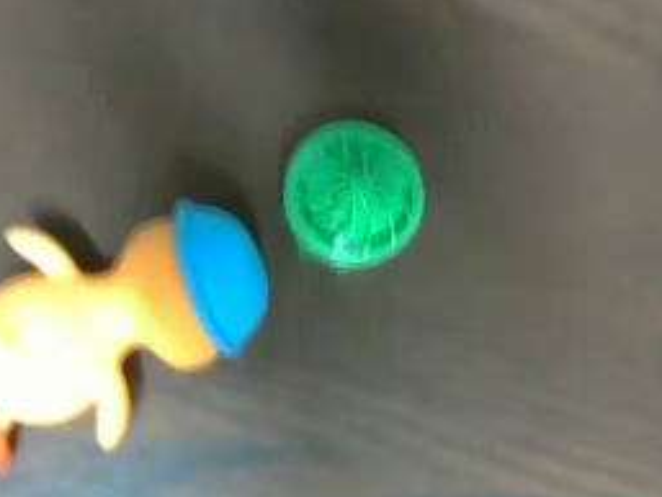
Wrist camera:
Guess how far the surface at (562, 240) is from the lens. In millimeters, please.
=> Approximately 342 mm.
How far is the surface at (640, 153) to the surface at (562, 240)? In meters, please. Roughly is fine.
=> Around 0.05 m.
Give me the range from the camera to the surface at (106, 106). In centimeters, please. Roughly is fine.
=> It's about 32 cm away.
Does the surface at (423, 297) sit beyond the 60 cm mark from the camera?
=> No.
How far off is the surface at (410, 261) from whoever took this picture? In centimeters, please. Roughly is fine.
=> I'd estimate 33 cm.
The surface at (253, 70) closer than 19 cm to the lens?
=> No.
